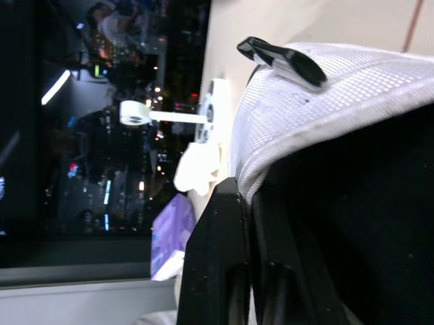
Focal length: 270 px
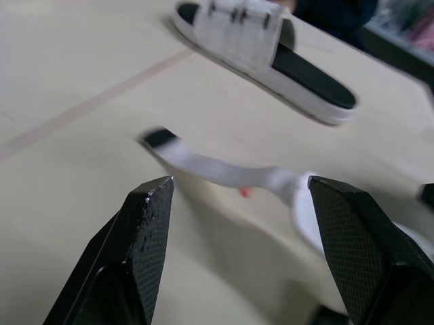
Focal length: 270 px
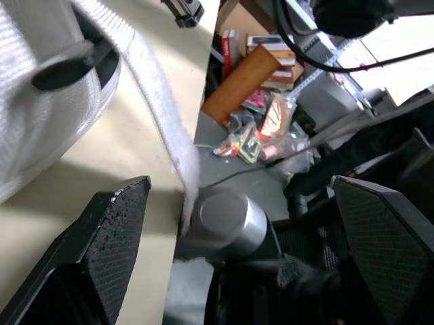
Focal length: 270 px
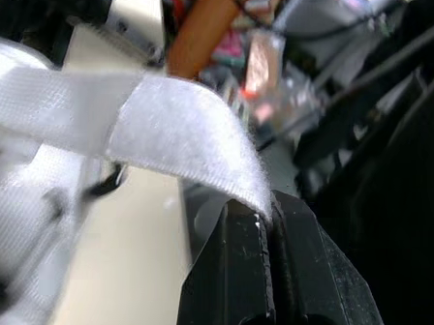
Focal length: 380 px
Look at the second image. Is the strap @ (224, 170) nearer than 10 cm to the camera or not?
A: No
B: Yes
A

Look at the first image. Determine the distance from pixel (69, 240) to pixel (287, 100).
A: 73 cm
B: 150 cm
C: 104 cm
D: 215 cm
C

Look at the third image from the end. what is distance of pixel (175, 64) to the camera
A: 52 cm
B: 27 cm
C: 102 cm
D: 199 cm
B

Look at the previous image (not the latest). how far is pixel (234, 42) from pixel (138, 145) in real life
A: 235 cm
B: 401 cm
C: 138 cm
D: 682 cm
C

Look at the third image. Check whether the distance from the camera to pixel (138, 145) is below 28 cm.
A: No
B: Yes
B

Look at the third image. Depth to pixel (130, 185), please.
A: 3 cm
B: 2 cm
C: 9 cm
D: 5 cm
C

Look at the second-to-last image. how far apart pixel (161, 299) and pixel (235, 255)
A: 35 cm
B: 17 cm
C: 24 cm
C

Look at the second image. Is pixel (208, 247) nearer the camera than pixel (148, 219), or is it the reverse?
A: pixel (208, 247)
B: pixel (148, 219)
B

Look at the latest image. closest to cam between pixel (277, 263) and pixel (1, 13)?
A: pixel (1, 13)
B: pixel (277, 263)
B

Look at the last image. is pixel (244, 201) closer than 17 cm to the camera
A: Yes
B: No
A

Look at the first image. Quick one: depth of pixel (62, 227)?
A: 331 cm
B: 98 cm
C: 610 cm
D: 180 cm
B

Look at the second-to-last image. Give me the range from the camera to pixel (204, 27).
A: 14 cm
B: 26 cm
B

